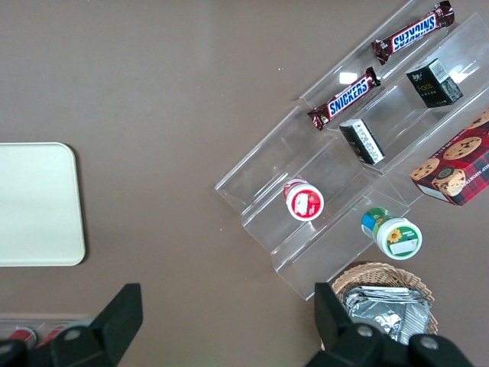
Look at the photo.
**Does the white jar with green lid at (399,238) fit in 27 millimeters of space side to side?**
nope

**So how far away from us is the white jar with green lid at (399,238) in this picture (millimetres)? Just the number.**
374

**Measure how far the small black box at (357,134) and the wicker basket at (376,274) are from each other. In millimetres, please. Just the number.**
343

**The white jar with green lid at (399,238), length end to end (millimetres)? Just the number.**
81

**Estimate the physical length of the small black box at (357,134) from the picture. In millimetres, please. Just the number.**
73

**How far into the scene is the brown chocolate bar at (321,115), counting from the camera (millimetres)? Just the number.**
512

